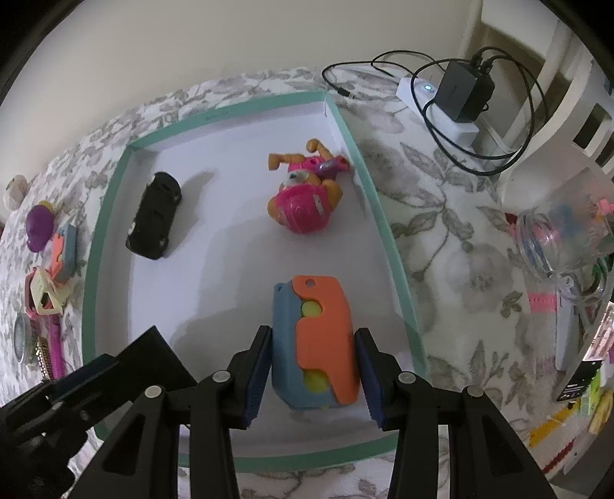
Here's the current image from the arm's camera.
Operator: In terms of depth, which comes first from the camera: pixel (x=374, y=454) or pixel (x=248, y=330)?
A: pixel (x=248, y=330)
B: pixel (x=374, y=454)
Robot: B
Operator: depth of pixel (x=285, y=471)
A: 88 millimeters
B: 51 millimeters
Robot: A
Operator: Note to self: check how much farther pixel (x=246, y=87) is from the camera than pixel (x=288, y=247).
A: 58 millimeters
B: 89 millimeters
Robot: B
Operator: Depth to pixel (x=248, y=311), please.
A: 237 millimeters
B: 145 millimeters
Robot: B
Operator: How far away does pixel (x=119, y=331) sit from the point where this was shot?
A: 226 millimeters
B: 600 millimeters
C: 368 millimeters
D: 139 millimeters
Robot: D
